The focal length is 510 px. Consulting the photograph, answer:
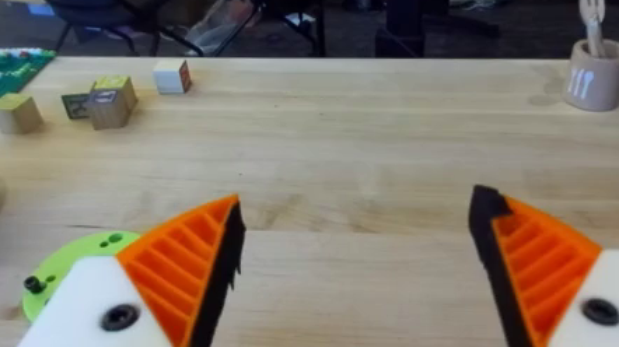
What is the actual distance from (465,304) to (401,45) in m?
1.354

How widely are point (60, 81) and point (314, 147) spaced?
1.060 ft

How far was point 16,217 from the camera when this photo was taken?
1.429 ft

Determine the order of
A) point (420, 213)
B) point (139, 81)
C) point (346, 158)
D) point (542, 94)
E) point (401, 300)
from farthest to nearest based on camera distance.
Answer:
1. point (139, 81)
2. point (542, 94)
3. point (346, 158)
4. point (420, 213)
5. point (401, 300)

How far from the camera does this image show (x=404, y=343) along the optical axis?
32.1 centimetres

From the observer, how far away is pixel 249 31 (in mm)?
2583

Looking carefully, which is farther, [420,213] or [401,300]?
[420,213]

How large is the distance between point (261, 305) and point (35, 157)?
28.5 cm

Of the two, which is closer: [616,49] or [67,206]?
[67,206]

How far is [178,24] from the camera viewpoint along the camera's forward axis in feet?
7.997

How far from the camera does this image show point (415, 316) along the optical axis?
33.4 centimetres

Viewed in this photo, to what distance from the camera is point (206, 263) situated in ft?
0.474

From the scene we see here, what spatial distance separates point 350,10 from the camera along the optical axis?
284.7 cm

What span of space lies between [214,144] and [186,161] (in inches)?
1.29

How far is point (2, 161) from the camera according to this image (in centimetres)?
49.4

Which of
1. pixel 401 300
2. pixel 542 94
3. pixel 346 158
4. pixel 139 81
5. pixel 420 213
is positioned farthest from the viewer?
pixel 139 81

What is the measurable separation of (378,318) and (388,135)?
20.5 centimetres

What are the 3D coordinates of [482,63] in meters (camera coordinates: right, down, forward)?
(0.203, -0.129, 0.585)

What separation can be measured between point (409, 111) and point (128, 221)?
0.283m

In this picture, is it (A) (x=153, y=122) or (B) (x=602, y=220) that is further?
(A) (x=153, y=122)

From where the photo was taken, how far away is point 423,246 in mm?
379

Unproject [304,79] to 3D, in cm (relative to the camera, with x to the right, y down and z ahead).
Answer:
(-0.5, -10.7, 57.7)

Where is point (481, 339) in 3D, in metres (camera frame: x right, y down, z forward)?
(0.109, 0.105, 0.318)
